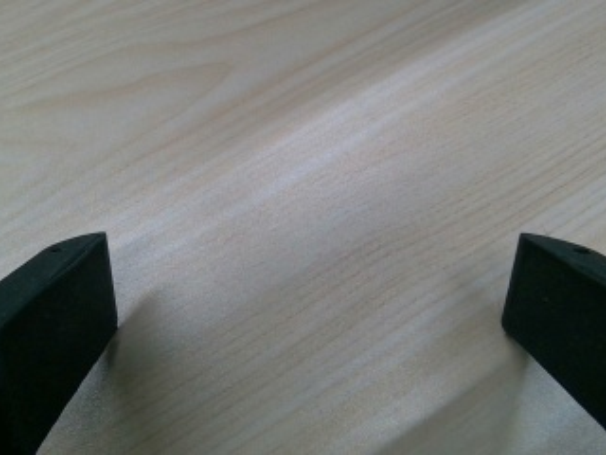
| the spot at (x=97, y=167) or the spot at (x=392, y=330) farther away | spot at (x=97, y=167) |
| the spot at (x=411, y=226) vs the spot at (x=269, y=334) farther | spot at (x=411, y=226) |
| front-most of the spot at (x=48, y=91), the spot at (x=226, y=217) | spot at (x=226, y=217) |
